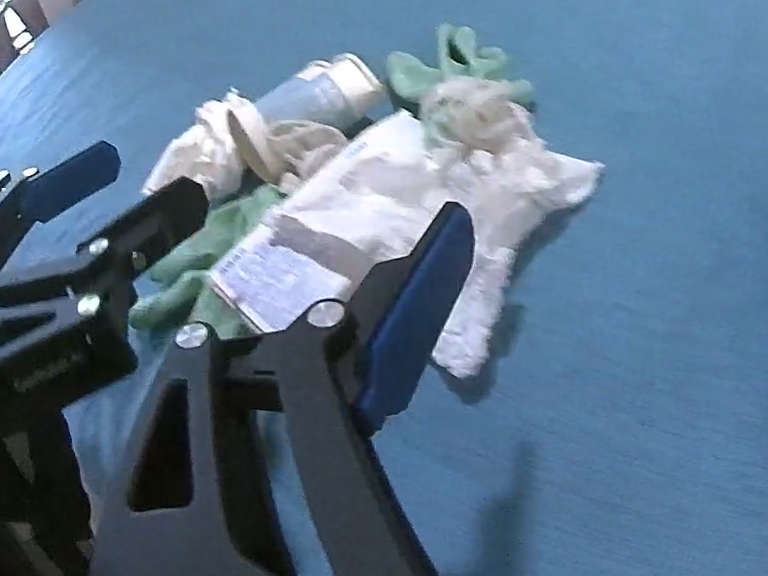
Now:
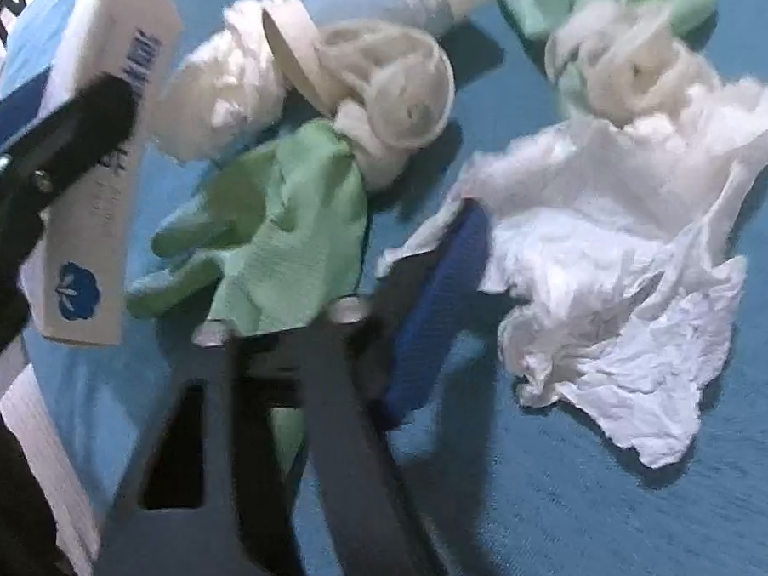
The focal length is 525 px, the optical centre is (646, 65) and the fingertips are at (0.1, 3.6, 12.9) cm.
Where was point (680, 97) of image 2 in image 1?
[510, 138]
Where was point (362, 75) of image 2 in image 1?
[297, 156]
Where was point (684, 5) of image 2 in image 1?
[516, 91]
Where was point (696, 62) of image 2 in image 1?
[522, 120]
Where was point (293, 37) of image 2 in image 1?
[250, 129]
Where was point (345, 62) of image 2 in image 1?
[286, 147]
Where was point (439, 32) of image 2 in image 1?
[345, 127]
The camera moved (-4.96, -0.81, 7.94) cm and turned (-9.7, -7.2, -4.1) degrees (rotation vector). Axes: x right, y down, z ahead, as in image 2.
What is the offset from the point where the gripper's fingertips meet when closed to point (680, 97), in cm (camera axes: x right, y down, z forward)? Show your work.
In image 1: (510, 138)
Lens distortion: too large to triangulate
Depth by eye: about 13.4 cm
Right of the camera = (x - centre x) * depth / focal length = (680 - 646) * 13.4 / 525 = 0.9 cm
Down from the camera = (y - centre y) * depth / focal length = (97 - 65) * 13.4 / 525 = 0.8 cm
Offset = (right, down, depth) - fingertips = (0.9, 0.8, 13.4) - (0.1, 3.6, 12.9) = (0.8, -2.8, 0.5) cm
Between the fingers? no
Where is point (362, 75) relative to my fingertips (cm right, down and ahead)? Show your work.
In image 1: (297, 156)
Lens distortion: too large to triangulate
Depth by eye: about 14.2 cm
Right of the camera: about -8.6 cm
Down from the camera: about 0.3 cm
Offset = (right, down, depth) - fingertips = (-8.6, 0.3, 14.2) - (0.1, 3.6, 12.9) = (-8.7, -3.3, 1.3) cm
Between the fingers? no
